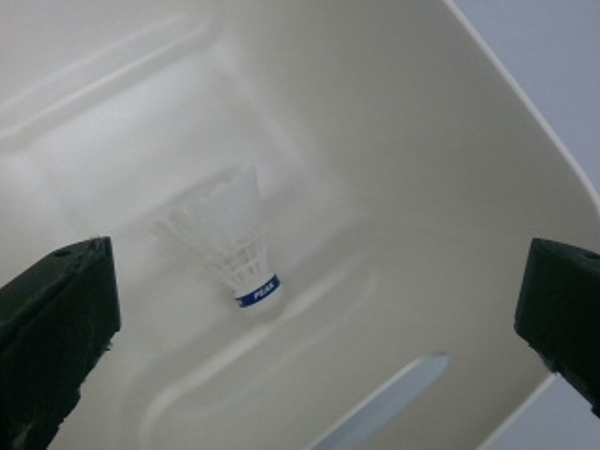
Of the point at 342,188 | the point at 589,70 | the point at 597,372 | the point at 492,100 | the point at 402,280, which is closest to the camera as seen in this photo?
the point at 597,372

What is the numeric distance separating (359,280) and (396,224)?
0.041 metres

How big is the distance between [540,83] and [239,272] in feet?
0.844

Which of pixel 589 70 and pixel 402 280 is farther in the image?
pixel 589 70

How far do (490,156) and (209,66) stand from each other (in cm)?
19.2

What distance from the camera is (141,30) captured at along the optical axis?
252 mm

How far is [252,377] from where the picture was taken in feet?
0.766

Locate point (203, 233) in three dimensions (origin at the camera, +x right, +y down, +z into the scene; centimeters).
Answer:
(-5.8, 0.5, 24.2)

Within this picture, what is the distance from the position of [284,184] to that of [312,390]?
12.4 cm

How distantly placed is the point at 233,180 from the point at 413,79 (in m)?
0.131

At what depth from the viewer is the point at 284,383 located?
0.235 metres

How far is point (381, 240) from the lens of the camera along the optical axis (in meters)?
0.240

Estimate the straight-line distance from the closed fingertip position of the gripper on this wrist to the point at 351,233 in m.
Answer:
0.138

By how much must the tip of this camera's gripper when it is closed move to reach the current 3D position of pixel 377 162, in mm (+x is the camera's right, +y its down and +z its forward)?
(35, -40, 96)

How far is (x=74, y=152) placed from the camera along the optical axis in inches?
9.48

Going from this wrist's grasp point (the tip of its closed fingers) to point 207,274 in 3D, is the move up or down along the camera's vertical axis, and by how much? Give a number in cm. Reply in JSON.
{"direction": "down", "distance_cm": 2.2}

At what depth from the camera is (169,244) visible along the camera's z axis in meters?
0.239

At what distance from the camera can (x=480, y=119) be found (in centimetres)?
13.6

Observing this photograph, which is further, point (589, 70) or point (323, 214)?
point (589, 70)

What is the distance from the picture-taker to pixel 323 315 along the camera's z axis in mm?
241

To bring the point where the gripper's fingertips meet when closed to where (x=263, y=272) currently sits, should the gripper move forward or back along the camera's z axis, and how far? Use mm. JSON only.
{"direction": "forward", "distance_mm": 129}

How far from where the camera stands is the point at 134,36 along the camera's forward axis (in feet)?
0.826

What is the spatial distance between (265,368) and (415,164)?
0.463ft

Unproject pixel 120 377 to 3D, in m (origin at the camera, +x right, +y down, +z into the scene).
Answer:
(-0.101, 0.086, 0.223)

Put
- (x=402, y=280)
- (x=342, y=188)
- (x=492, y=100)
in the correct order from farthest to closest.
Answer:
1. (x=342, y=188)
2. (x=402, y=280)
3. (x=492, y=100)

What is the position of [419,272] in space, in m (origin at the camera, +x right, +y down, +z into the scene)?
(0.063, 0.025, 0.218)

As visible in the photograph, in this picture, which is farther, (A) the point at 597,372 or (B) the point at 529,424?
(B) the point at 529,424
